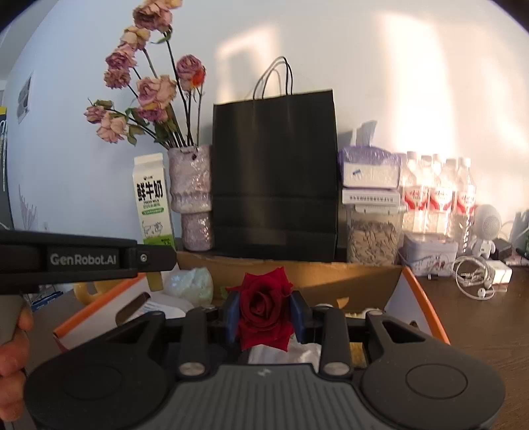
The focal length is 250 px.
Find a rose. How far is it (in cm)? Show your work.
Location: (263, 300)
Edge pixels: (257, 275), (269, 346)
Span in pixels = sqrt((269 - 257)^2 + (346 - 275)^2) = 72 px
Actual span: about 4.3 cm
Distance from the camera = focal length * actual span / span in pixels = 250 * 4.3 / 72 = 14.9 cm
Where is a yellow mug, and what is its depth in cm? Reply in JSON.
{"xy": [81, 293], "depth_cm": 28.5}
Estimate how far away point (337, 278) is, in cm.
29.4
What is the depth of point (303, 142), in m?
0.412
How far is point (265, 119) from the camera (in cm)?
43.0
